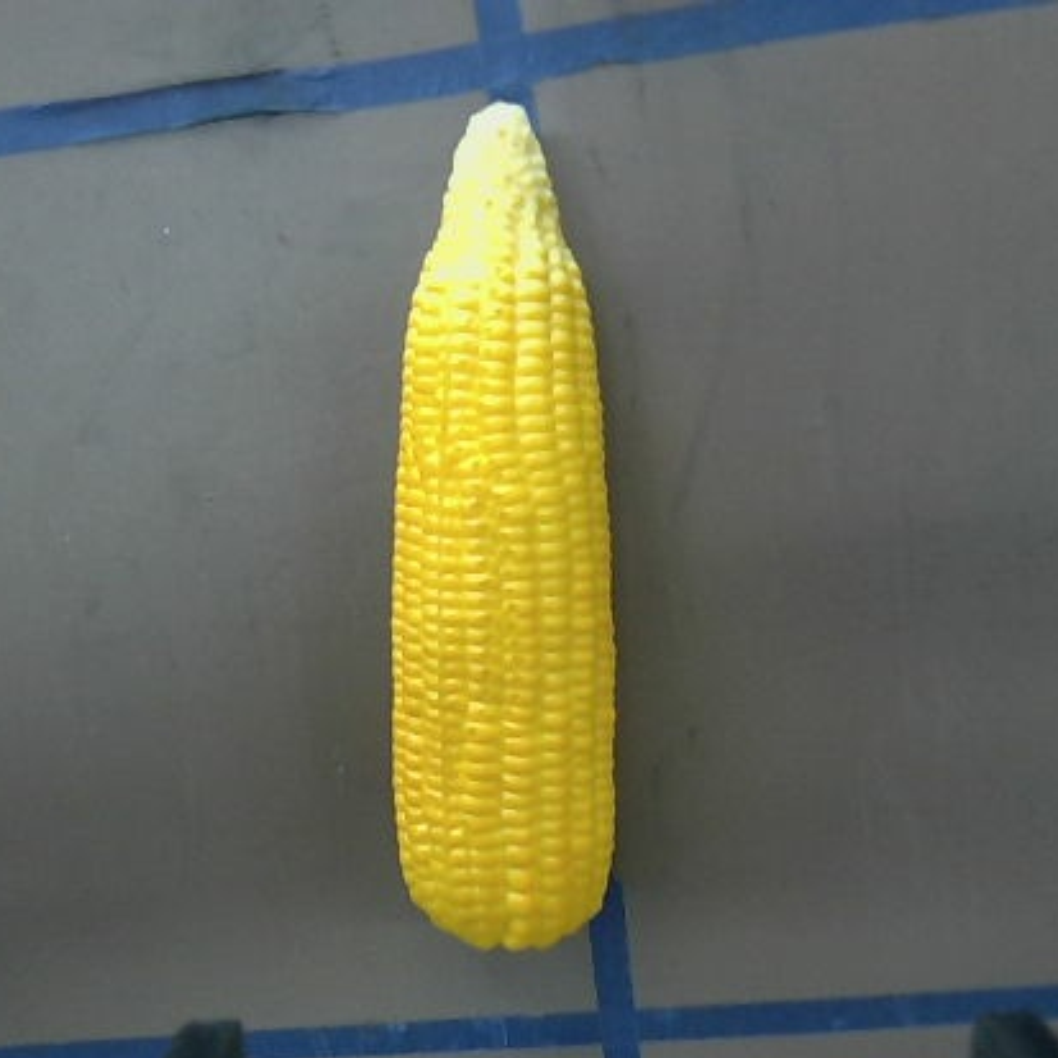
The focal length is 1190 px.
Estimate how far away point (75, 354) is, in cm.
29.0
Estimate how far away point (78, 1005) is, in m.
0.330
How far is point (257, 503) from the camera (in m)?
0.295
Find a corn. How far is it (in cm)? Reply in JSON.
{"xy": [503, 575], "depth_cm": 24.7}
